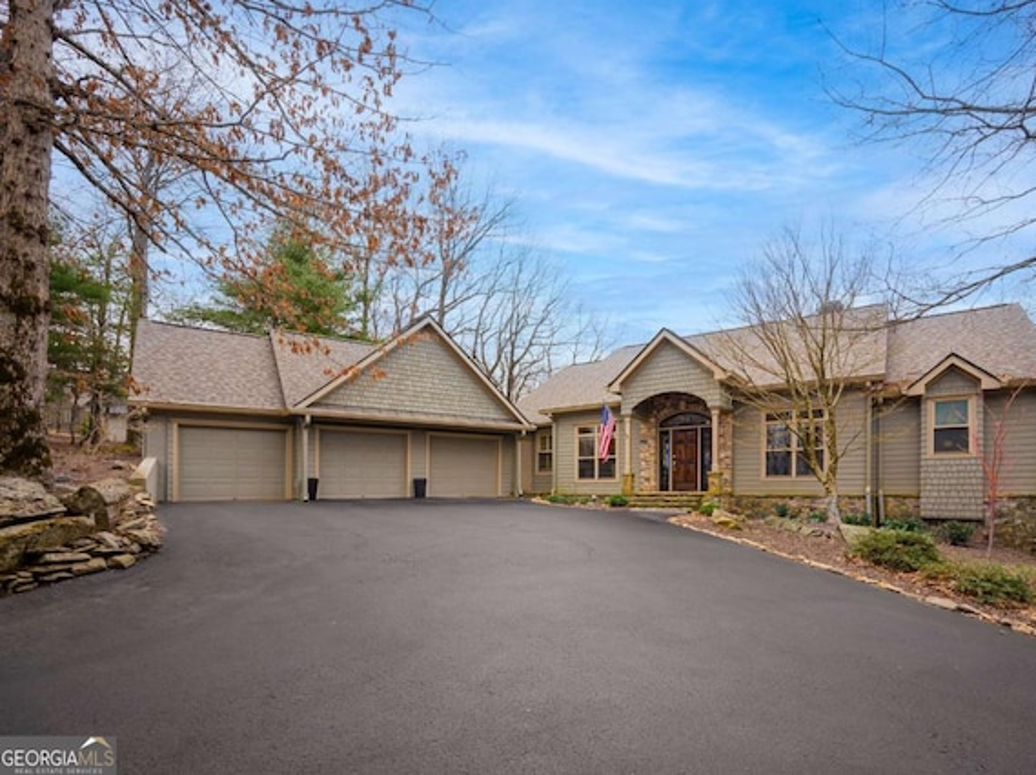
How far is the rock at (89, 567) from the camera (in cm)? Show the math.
Edges: (71, 570), (106, 562)
Actual size ≈ 36.7 cm
Apparent size = √((106 − 71)² + (570 − 562)²) = 36 px
Focal length ≈ 670 px
Distance from the camera = focal length × actual size / apparent size = 670 × 36.7 / 36 = 683.0 cm
